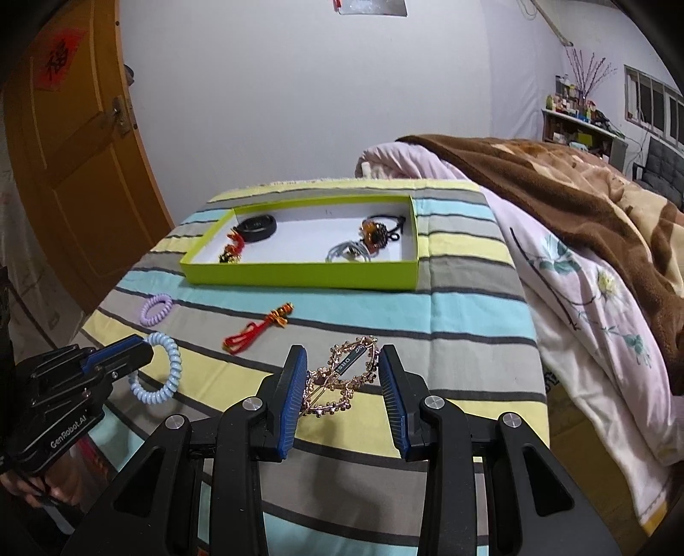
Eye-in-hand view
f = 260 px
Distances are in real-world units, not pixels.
Q1. For the log: distance between the point at (121, 200) and the point at (411, 199)?
A1. 120.7 cm

Q2. i need the depth for the point at (387, 361)
A2. 10.5 cm

Q3. Along the viewing direction, how far away is the point at (470, 185)?
A3. 41.0 cm

